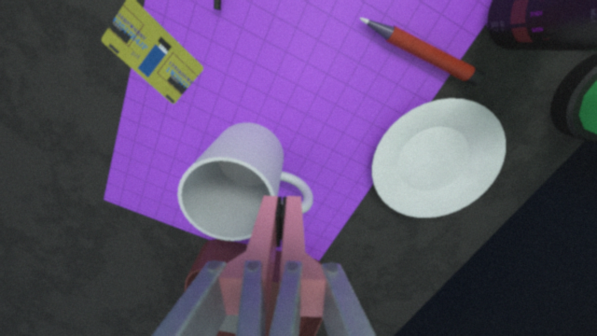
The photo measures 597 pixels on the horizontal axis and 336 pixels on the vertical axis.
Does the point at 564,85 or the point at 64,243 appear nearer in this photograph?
the point at 564,85

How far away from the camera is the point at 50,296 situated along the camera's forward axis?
41.0 centimetres

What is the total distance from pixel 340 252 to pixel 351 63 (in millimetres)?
245

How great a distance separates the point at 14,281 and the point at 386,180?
566 mm

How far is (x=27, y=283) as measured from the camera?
39.8 cm

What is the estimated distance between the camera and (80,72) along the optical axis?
0.269 m

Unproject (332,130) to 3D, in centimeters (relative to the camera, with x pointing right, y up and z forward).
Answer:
(3.8, 4.2, 28.9)

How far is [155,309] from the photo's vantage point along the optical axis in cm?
41.9

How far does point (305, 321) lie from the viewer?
416 mm

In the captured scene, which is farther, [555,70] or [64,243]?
[64,243]

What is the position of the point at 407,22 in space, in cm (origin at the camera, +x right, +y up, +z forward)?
(10.2, 13.6, 24.4)

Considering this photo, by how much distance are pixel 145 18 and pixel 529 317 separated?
0.688 metres

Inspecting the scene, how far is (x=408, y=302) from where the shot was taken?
0.404 m

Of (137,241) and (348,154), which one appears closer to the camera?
(348,154)

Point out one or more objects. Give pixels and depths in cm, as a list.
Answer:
- marker (427, 52): 24.1 cm
- mug (233, 186): 30.3 cm
- card (151, 51): 25.7 cm
- plate (438, 158): 29.6 cm

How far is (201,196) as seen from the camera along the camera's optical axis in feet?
0.809

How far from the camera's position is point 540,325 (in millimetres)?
420

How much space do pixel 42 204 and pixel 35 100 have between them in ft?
0.466
